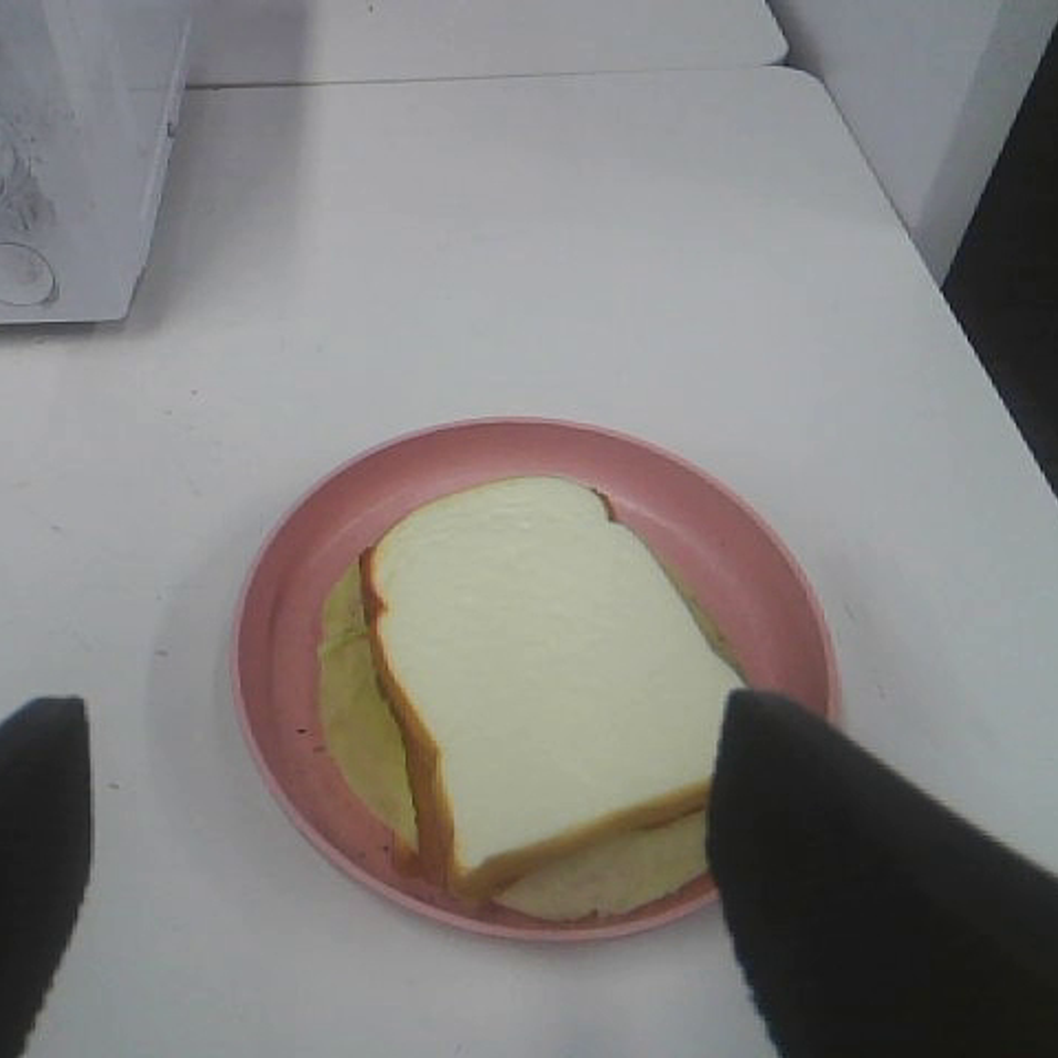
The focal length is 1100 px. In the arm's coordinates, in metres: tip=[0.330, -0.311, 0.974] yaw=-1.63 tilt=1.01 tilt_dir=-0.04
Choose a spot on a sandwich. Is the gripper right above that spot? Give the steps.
Sandwich: at (545, 673)
Where the gripper would land: below the picture
Offset right in the picture ≈ 0.047 m
Offset up in the picture ≈ 0.116 m
Picture right, in the arm's axes = (cos(yaw), sin(yaw)) = (cos(-1.63), sin(-1.63)) = (-0.059, -0.998)
Picture up, in the arm's axes = (-sin(yaw), cos(yaw)) = (0.998, -0.059)
Move = offset right * picture right + offset up * picture up = 0.047 * (-0.059, -0.998) + 0.116 * (0.998, -0.059) = (0.113, -0.054) m
New position = tip + move = (0.330, -0.311) + (0.113, -0.054) = (0.443, -0.365) m
Length of the move = sqrt(0.113^2 + (-0.054)^2) = 0.125 m
Lined up (within 0.02 m)? 0.125 >= 0.02, so no
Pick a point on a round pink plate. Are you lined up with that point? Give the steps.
Round pink plate: at (303, 574)
Where the gripper would land: below the picture
Offset right in the picture ≈ -0.037 m
Offset up in the picture ≈ 0.181 m
Picture right, in the arm's axes = (cos(yaw), sin(yaw)) = (cos(-1.63), sin(-1.63)) = (-0.059, -0.998)
Picture up, in the arm's axes = (-sin(yaw), cos(yaw)) = (0.998, -0.059)
Move = offset right * picture right + offset up * picture up = -0.037 * (-0.059, -0.998) + 0.181 * (0.998, -0.059) = (0.183, 0.026) m
New position = tip + move = (0.330, -0.311) + (0.183, 0.026) = (0.513, -0.285) m
Length of the move = sqrt(0.183^2 + 0.026^2) = 0.185 m
Lined up (within 0.02 m)? 0.185 >= 0.02, so no
